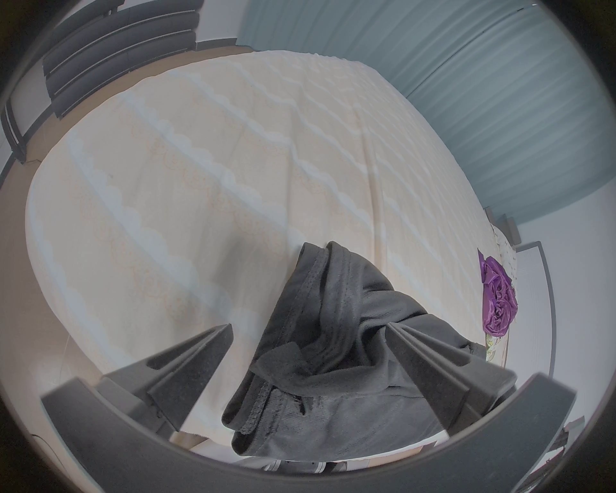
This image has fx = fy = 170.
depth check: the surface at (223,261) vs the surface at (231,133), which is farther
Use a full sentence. Of the surface at (223,261) and the surface at (231,133), the camera is farther from the surface at (231,133).
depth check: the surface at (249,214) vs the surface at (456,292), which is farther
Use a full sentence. Of the surface at (249,214) and the surface at (456,292), the camera is farther from the surface at (456,292).
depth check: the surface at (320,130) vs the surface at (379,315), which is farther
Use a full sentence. Of the surface at (320,130) and the surface at (379,315), the camera is farther from the surface at (320,130).
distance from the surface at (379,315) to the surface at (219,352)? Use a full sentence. A straight line from the surface at (379,315) to the surface at (219,352) would be 12.8cm long.
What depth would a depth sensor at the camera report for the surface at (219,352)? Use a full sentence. The surface at (219,352) lies at roughly 7.3cm from the camera.
